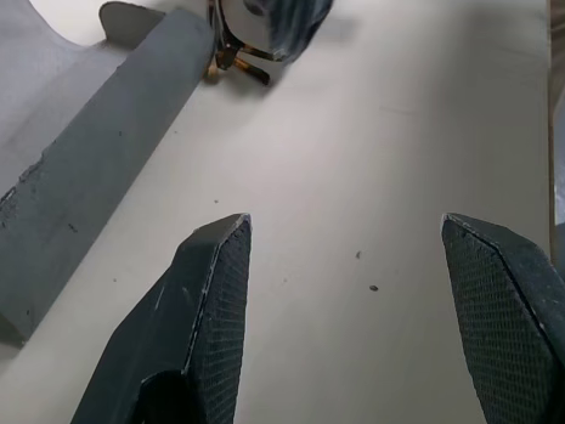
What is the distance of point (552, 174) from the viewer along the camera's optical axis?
19.4 cm

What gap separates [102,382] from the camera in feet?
0.208

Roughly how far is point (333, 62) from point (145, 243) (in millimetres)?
133

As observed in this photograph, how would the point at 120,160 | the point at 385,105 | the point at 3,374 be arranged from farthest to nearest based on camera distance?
the point at 385,105 → the point at 120,160 → the point at 3,374

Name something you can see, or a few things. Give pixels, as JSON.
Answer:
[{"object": "glasses", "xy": [243, 13]}]

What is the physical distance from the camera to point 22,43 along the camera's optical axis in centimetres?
23.1

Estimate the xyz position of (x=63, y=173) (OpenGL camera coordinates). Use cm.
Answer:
(-6.7, 1.2, -14.9)

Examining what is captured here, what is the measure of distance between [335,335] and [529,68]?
18.1cm

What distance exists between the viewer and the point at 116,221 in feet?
0.592

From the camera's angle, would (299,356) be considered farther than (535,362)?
Yes

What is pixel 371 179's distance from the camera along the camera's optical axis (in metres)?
0.191

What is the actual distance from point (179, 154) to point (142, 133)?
2.2cm

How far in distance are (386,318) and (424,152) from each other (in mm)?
81

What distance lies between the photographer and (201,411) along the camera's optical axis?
66 mm

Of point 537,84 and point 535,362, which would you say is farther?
point 537,84

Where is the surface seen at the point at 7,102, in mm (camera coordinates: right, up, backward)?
(-123, 49, -216)

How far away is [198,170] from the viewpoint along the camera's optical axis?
0.196 meters

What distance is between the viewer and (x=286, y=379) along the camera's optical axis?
141 mm
